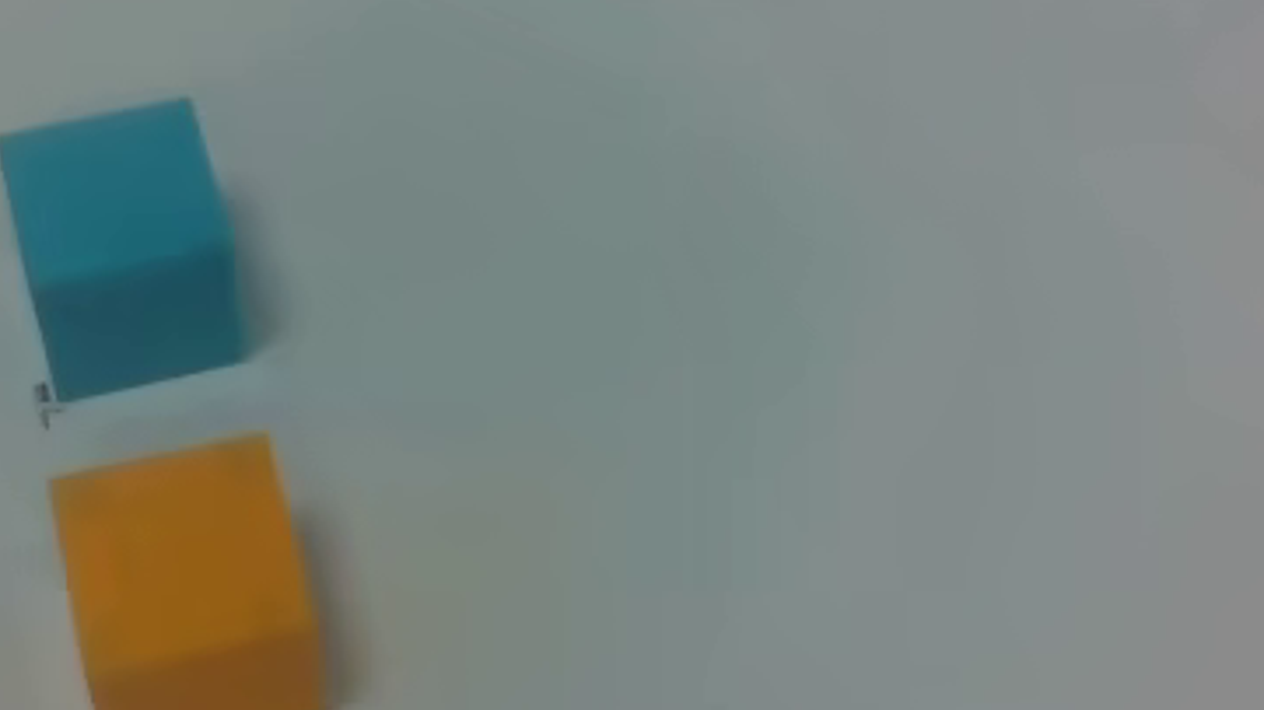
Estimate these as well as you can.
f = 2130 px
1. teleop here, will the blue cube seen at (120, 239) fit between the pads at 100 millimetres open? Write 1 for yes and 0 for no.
1
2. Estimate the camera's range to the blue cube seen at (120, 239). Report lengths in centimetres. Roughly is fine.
Looks like 42 centimetres.
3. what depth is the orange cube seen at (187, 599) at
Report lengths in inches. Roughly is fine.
It's roughly 14 inches from the lens.
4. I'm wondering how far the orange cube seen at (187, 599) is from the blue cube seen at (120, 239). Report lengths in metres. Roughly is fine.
Looks like 0.08 metres.
